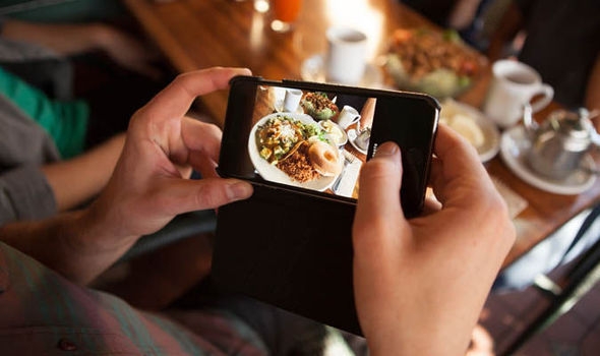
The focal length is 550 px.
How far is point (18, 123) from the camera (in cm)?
87.6
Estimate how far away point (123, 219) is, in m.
0.64
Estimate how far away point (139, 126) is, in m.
0.63
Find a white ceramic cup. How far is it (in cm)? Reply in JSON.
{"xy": [515, 92], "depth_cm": 88.3}
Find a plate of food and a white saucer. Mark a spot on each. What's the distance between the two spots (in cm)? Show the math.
Plate of food: at (431, 62), depth ≈ 93.9 cm
White saucer: at (319, 73), depth ≈ 97.7 cm
Gap across the image ≈ 19.0 cm
Depth gap = 97.7 - 93.9 = 3.8 cm
Distance = √(gap across the image² + depth gap²) = √(19.0² + 3.8²) = 19.4 cm
